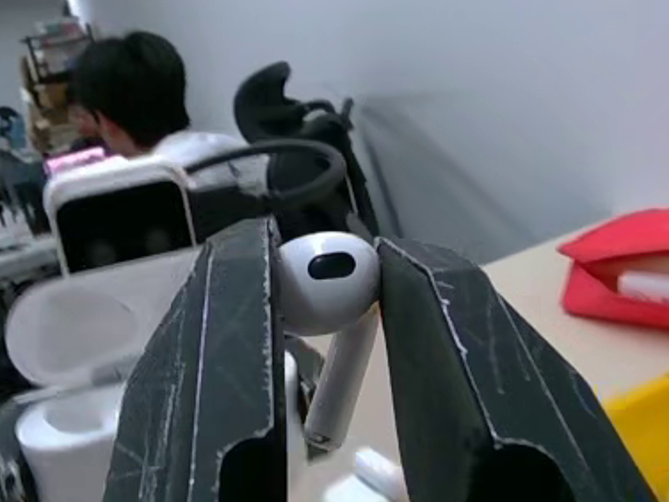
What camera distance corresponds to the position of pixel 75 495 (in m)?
0.211

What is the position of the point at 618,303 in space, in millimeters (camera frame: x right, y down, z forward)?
(249, 45, 642)

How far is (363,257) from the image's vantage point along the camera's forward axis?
10.1cm

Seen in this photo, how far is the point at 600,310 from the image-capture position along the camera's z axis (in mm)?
659

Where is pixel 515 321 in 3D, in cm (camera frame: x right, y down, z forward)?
(1.8, 0.7, 7.5)

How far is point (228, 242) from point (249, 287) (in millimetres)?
14

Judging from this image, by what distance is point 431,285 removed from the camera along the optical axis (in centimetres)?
7.9

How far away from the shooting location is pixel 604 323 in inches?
26.04

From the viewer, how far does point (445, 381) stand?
0.071 m

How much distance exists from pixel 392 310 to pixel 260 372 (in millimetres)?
33

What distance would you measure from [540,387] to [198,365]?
0.032 metres

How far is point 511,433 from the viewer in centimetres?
6.3

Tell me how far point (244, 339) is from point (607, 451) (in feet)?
0.111

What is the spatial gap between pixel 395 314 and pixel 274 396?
0.032 meters

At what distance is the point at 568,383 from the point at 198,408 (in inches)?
1.36

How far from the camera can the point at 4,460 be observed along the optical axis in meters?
0.256

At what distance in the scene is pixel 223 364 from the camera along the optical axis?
0.214ft

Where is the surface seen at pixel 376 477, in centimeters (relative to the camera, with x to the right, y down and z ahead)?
(2.6, 14.1, 45.0)
